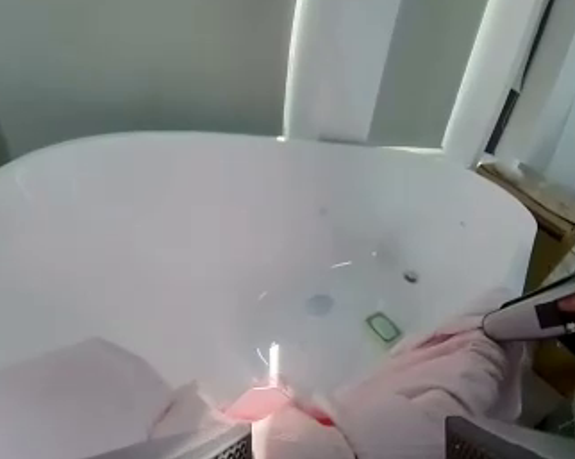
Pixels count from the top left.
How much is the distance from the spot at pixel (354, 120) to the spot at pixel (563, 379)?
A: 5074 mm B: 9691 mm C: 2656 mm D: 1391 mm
D
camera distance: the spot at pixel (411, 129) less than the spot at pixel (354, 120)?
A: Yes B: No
B
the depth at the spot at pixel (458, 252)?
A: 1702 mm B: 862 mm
B
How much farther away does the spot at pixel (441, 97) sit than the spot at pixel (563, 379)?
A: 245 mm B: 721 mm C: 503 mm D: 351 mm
C
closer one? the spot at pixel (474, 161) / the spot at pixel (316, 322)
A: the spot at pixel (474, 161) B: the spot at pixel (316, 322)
B
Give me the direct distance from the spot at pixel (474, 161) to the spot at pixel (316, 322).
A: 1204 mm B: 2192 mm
A
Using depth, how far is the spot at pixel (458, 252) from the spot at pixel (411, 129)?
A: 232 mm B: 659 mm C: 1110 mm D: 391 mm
B
